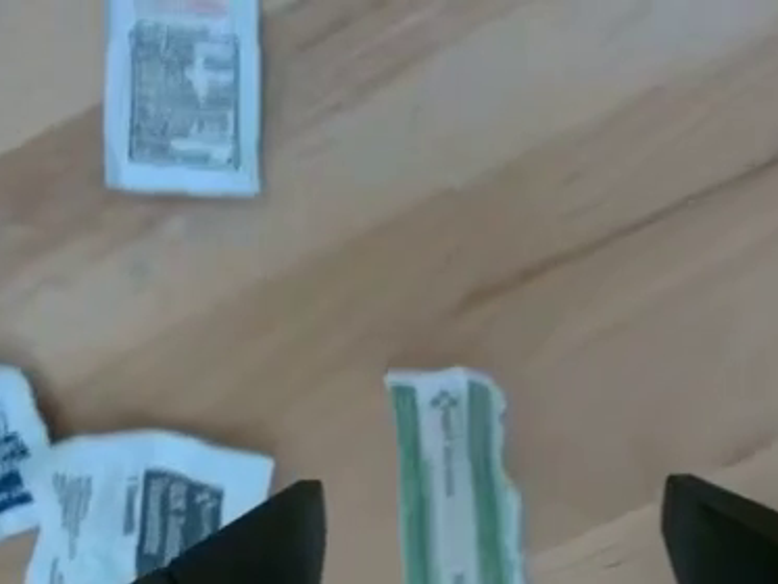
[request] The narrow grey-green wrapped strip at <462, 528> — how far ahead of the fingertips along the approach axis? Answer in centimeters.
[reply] 5
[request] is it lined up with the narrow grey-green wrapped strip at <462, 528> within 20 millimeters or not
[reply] No
